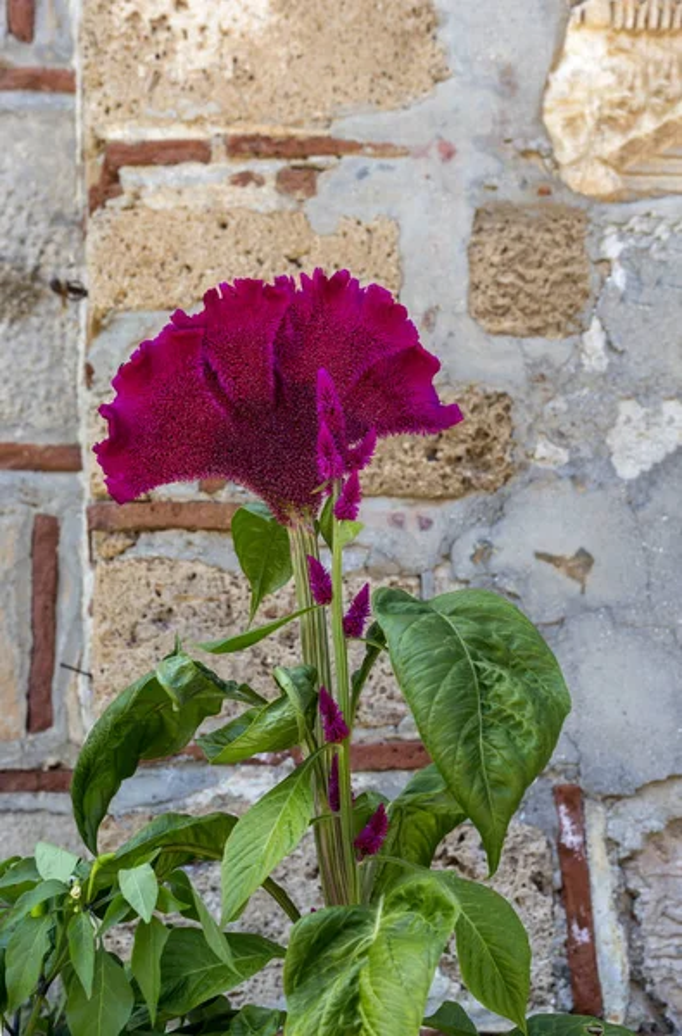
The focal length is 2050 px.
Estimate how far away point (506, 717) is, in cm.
126.6
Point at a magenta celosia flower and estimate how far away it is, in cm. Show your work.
Location: (268, 387)
Opposite edges: (95, 449), (420, 346)
Apparent size = √((420 - 95)² + (449 - 346)²) = 341 px
Actual size ≈ 23.1 cm
Distance from the camera = focal length × actual size / apparent size = 2050 × 23.1 / 341 = 138.9 cm
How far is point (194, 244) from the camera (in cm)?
188.0
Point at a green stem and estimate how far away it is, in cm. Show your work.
Location: (346, 712)
Opposite edges: (335, 494), (353, 902)
Apparent size = √((353 - 335)² + (902 - 494)²) = 408 px
Actual size ≈ 26.9 cm
Distance from the camera = focal length × actual size / apparent size = 2050 × 26.9 / 408 = 135.2 cm
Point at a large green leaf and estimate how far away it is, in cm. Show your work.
Location: (477, 696)
Opposite edges: (442, 596), (498, 862)
Apparent size = √((498 - 442)² + (862 - 596)²) = 272 px
Actual size ≈ 16.8 cm
Distance from the camera = focal length × actual size / apparent size = 2050 × 16.8 / 272 = 126.6 cm
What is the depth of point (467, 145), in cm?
191.0
